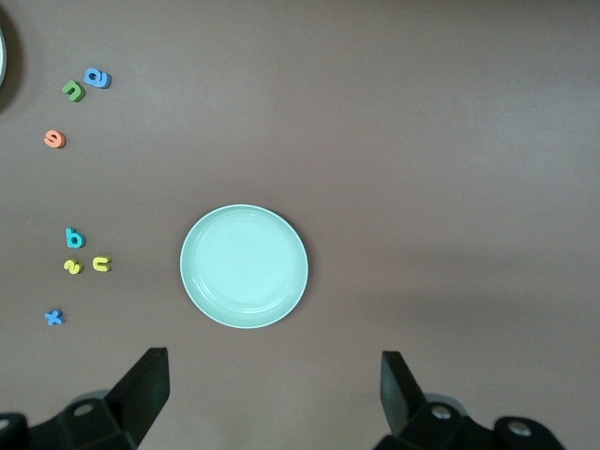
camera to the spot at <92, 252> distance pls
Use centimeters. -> 59.2 cm
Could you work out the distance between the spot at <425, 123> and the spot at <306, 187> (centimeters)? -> 19.9 cm
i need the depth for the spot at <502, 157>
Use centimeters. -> 53.7 cm
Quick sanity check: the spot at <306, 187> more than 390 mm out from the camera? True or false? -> true
